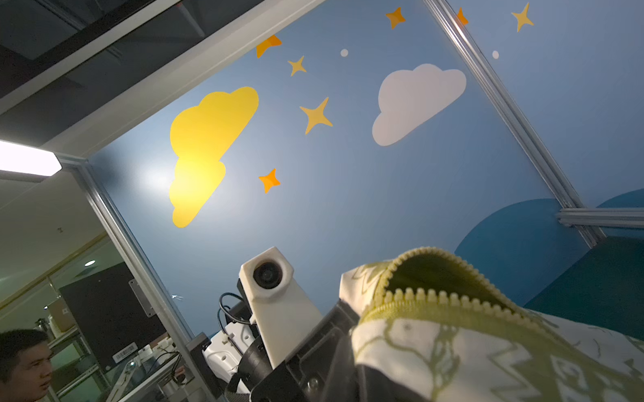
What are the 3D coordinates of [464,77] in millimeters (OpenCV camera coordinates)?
(410, -333, 739)

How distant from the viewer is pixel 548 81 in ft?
1.905

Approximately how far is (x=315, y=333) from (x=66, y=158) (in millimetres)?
825

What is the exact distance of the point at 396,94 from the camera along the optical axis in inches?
29.59

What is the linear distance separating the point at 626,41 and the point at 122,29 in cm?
229.0

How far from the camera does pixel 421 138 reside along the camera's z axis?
74.2cm

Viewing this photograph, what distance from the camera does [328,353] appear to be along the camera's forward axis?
166 mm

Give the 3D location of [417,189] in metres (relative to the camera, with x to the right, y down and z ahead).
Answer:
(0.270, -0.032, 0.737)

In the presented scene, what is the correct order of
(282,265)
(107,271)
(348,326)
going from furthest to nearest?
(107,271) > (282,265) > (348,326)

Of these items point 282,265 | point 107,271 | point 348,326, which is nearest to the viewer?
point 348,326

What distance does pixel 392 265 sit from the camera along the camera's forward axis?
0.404ft

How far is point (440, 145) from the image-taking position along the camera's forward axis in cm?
73.7

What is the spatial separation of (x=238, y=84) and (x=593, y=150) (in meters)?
0.909

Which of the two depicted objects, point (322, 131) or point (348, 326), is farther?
point (322, 131)

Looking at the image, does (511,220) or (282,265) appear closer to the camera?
(282,265)

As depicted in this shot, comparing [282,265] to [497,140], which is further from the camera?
[497,140]

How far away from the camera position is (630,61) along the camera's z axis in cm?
41.9

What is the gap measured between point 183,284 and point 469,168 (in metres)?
0.831

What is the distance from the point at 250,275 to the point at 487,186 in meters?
0.730

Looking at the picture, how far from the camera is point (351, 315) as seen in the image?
0.488ft

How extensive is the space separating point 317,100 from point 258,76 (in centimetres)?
17.7

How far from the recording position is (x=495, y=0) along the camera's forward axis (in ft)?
1.938

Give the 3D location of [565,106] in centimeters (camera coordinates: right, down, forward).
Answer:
(56.8, -20.7, 57.5)
